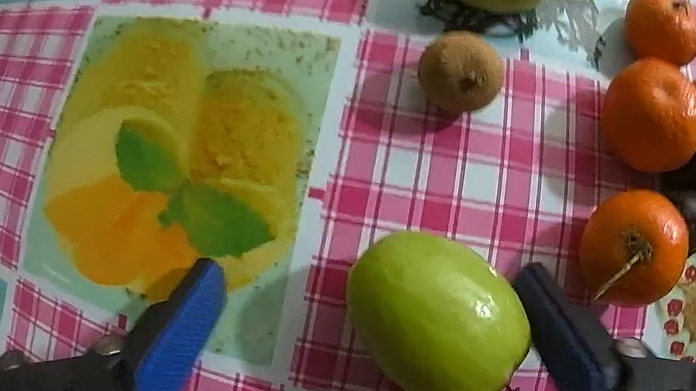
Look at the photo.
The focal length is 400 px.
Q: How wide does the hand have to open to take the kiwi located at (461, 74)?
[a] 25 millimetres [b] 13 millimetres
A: a
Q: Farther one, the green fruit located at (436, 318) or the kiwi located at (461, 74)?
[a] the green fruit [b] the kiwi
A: b
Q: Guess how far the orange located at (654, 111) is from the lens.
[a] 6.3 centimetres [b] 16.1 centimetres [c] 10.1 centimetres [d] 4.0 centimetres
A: c
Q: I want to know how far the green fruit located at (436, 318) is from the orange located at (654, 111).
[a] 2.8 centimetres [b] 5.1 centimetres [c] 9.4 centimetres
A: c
